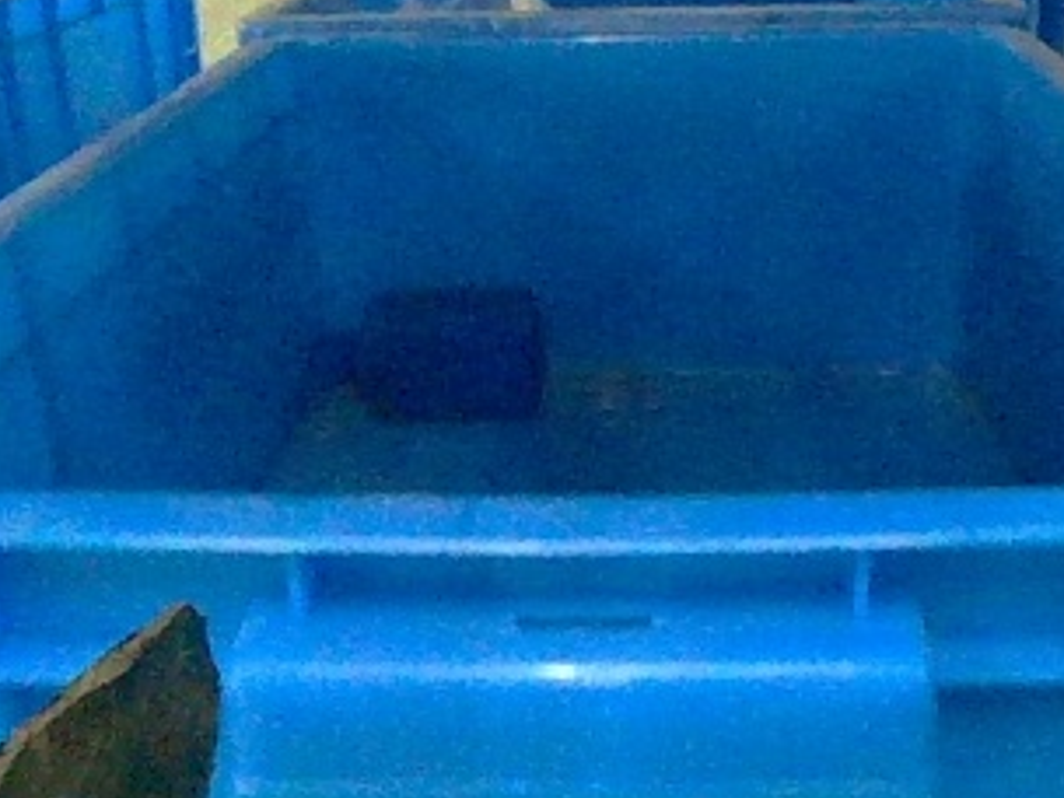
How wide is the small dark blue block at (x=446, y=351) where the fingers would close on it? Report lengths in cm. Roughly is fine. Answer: 8cm
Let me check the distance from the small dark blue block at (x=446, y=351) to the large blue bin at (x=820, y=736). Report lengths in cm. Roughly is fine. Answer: 41cm
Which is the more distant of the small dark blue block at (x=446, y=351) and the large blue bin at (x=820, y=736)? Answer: the small dark blue block
